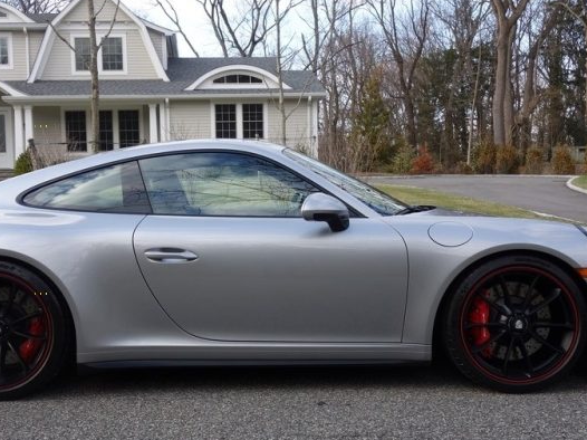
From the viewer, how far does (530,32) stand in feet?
165

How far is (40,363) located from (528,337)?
2.52 m

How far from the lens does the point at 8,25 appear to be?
2700 cm

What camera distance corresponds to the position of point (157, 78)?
91.1ft

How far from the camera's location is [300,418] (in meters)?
3.39

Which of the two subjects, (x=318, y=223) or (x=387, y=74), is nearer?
(x=318, y=223)

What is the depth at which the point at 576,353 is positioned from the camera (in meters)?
3.73

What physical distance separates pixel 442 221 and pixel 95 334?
1.90m

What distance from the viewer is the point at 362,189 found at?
13.8ft

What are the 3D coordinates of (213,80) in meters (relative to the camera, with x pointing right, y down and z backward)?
(-3.08, -5.35, -27.61)

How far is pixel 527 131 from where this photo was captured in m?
46.6

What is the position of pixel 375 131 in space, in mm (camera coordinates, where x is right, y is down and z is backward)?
(4143, -4494, -36682)

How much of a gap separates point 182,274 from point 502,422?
1.68 m

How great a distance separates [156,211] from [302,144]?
64.0 feet

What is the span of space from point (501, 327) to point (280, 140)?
2274cm

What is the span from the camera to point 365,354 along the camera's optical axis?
369 cm

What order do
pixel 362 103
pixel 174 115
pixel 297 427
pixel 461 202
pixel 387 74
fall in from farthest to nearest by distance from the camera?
pixel 387 74, pixel 362 103, pixel 174 115, pixel 461 202, pixel 297 427

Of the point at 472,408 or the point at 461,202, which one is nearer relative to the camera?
the point at 472,408

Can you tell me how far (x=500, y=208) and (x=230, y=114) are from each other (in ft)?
49.8

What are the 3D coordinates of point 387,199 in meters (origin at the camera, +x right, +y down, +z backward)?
(0.56, -0.12, -4.30)

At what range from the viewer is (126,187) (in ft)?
12.6

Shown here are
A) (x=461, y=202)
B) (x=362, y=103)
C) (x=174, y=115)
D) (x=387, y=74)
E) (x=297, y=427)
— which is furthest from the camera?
(x=387, y=74)

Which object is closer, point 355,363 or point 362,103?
point 355,363
